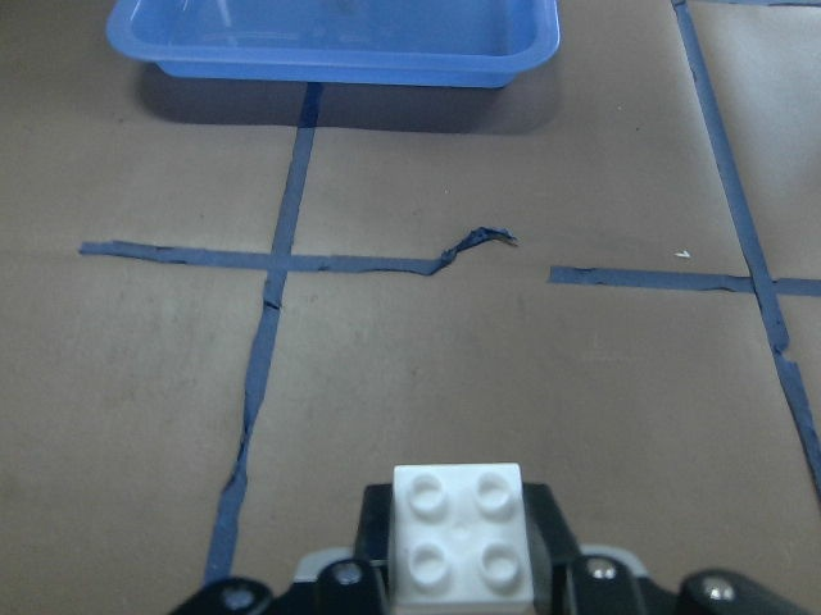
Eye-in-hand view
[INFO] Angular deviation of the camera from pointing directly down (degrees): 31 degrees
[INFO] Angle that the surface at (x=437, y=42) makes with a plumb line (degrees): 89 degrees
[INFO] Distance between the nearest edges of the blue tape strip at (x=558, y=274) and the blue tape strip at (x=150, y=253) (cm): 2.4 cm
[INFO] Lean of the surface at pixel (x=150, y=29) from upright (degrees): 15 degrees
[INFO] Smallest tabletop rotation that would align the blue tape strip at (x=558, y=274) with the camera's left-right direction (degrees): 3 degrees
